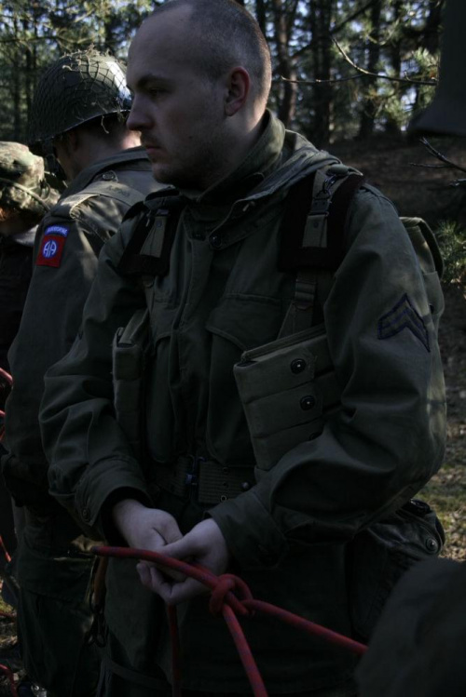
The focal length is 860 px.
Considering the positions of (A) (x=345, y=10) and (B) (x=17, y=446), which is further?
(A) (x=345, y=10)

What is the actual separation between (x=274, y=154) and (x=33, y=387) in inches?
48.7

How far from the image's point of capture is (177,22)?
2090 millimetres

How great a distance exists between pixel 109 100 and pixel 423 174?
1285 centimetres

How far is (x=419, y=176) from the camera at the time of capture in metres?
15.1

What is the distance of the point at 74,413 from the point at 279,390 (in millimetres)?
606

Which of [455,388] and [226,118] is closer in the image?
[226,118]

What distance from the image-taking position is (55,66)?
3.50 meters

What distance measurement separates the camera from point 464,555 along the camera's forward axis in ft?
15.3

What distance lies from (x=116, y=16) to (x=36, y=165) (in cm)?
548

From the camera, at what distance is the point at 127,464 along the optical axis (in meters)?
2.10

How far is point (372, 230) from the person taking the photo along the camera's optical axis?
1.88 meters

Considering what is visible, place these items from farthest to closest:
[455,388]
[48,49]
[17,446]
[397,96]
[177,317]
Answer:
[48,49]
[455,388]
[397,96]
[17,446]
[177,317]

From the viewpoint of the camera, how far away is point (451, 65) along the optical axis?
911mm

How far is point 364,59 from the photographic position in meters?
15.0

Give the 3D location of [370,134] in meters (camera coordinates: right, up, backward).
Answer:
(3.15, 4.91, -19.80)

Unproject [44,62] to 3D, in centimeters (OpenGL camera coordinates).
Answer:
(-257, 389, -1175)

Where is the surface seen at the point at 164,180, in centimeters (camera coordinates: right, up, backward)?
(-17, 42, -215)

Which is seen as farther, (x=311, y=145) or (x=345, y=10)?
(x=345, y=10)

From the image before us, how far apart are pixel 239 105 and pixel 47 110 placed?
57.3 inches

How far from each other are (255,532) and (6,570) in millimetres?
3076

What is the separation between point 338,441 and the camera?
1817 mm

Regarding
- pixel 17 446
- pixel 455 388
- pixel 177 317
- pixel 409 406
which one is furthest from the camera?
pixel 455 388
